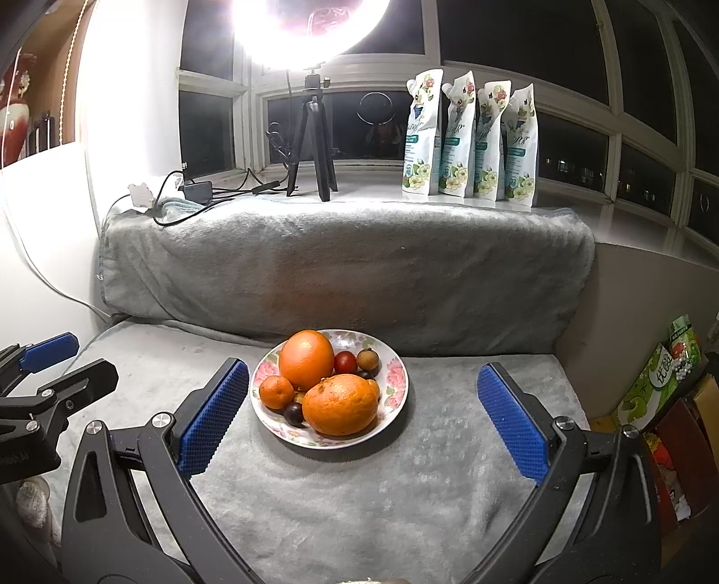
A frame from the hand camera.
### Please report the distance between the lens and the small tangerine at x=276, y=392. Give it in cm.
26.0

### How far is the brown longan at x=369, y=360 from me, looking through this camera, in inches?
12.5

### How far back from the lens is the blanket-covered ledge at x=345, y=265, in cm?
32.4

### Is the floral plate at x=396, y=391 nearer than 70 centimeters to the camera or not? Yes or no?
Yes.

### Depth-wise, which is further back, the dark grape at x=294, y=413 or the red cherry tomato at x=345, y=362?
red cherry tomato

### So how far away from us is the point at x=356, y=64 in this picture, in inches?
30.9

